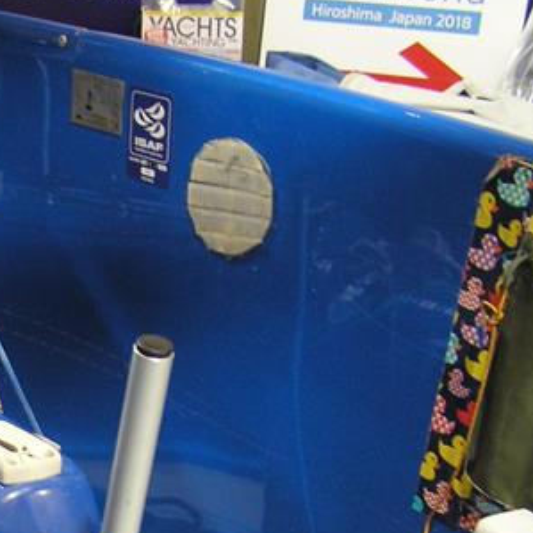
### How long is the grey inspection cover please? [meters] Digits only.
0.13

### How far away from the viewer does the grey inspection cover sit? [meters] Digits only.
2.03

